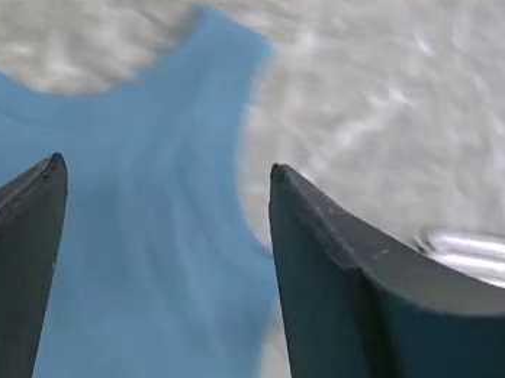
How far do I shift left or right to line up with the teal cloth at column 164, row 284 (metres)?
Just about 0.012 metres to the left.
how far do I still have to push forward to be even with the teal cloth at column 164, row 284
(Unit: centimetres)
The teal cloth at column 164, row 284 is 7.0 centimetres ahead.
